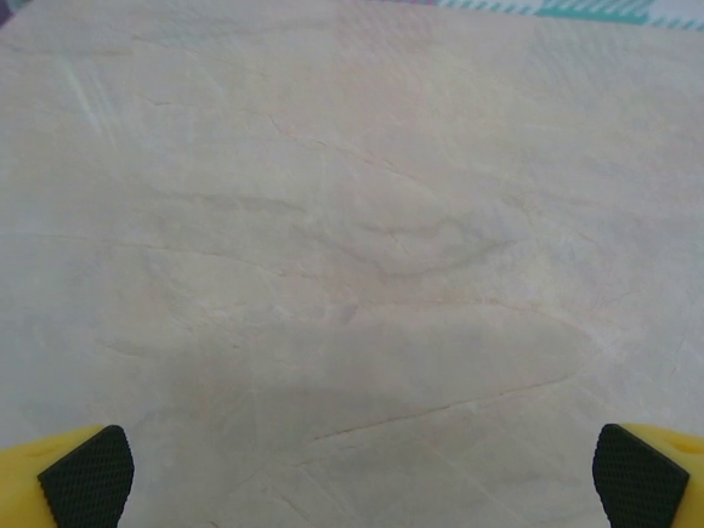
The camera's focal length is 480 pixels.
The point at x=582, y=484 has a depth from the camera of 15.7 centimeters.
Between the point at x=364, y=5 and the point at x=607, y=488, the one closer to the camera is the point at x=607, y=488.
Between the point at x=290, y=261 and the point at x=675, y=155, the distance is 22.4 centimeters.
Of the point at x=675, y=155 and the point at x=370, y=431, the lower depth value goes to the point at x=370, y=431.
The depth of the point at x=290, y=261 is 20.9 centimeters.
